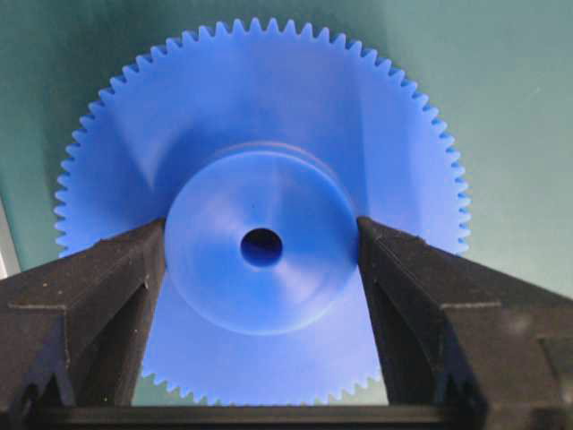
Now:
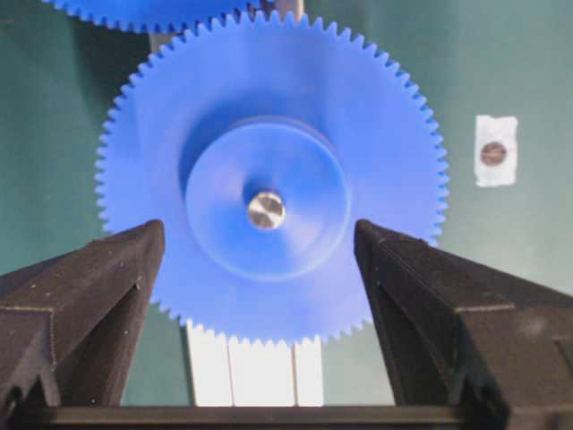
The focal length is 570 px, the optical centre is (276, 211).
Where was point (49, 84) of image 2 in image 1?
out of view
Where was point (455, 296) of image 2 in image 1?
on the gripper
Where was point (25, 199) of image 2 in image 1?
out of view
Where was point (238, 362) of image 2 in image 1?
out of view
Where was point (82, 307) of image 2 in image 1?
on the gripper
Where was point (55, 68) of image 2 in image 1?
out of view
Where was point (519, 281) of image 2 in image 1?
on the gripper
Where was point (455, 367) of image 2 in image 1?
on the gripper
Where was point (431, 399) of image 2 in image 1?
on the gripper
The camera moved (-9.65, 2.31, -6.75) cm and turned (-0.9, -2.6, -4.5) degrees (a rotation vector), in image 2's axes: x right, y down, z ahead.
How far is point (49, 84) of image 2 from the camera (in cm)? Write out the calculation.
Same point in image 1: out of view, so can't triangulate
Depth ≈ 26.9 cm
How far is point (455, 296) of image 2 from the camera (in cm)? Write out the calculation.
Same point in image 1: it moves with the camera, so can't triangulate
Depth ≈ 10.2 cm
